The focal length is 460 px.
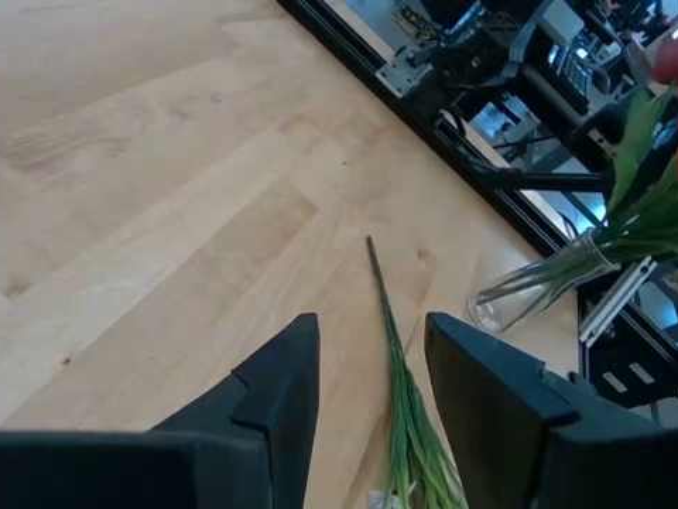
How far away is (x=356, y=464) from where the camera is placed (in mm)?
322

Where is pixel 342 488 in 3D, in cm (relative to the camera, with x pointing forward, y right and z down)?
(30.6, 0.2, 15.8)

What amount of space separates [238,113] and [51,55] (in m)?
0.16

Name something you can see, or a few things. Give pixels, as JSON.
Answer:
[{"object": "clear glass vase", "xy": [537, 291]}]

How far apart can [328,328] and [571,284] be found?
0.25m

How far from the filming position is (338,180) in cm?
49.2

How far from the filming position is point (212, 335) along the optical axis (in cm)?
31.0

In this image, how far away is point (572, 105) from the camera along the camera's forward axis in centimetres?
105.7

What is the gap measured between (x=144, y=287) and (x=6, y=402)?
101 millimetres

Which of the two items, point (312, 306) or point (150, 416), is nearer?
point (150, 416)

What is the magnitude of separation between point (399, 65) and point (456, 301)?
15.68 inches

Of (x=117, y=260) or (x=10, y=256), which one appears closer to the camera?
(x=10, y=256)

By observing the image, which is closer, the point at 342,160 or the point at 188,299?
the point at 188,299

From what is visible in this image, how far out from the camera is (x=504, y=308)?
518 mm

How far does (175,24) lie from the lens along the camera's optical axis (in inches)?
18.69

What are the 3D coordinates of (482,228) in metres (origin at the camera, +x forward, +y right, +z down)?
(0.626, 0.194, -0.035)

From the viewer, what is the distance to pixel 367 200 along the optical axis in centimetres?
50.5

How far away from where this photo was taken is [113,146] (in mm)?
346
